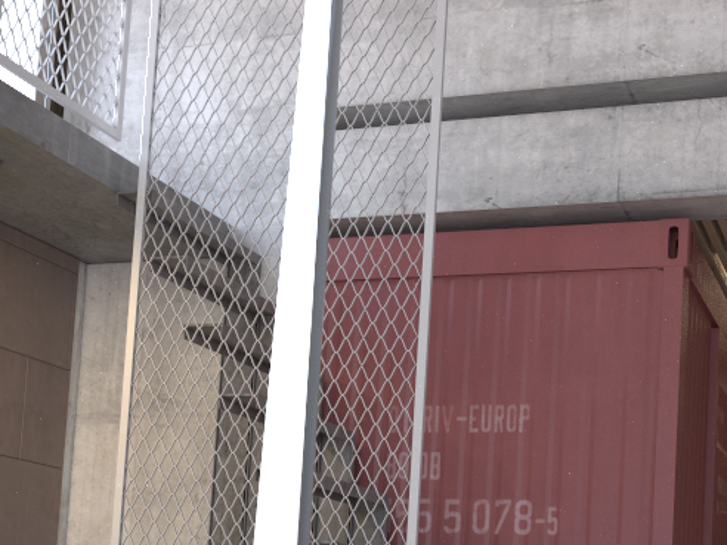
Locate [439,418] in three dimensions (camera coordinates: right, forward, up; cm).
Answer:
(36, 610, -68)

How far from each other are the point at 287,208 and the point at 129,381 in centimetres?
359

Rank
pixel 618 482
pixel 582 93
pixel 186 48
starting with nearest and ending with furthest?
pixel 618 482 < pixel 582 93 < pixel 186 48

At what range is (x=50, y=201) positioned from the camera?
19.7 ft

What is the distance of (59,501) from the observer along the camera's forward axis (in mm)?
6546

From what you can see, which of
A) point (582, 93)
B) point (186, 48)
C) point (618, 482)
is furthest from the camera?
point (186, 48)

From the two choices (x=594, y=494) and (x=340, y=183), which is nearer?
(x=594, y=494)

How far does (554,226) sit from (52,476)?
276cm

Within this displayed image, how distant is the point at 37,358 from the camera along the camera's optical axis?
6.49 meters

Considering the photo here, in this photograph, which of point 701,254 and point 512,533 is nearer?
point 512,533

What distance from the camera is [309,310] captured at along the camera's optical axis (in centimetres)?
199

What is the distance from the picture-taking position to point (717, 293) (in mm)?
6772

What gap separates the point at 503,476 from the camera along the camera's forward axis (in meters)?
5.89

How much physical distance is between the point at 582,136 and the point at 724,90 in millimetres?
681

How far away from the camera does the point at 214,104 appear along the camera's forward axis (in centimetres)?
691

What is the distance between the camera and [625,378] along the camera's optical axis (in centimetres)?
579

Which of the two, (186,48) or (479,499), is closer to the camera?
(479,499)

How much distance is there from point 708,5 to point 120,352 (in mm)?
3282

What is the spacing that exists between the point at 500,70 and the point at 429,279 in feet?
5.34

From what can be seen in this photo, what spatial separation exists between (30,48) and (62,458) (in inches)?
82.0

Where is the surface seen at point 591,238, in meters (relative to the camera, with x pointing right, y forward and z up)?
(1.05, 6.01, 0.15)

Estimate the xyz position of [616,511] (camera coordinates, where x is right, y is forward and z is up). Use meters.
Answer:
(1.13, 5.64, -1.05)

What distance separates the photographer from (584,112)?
6091mm
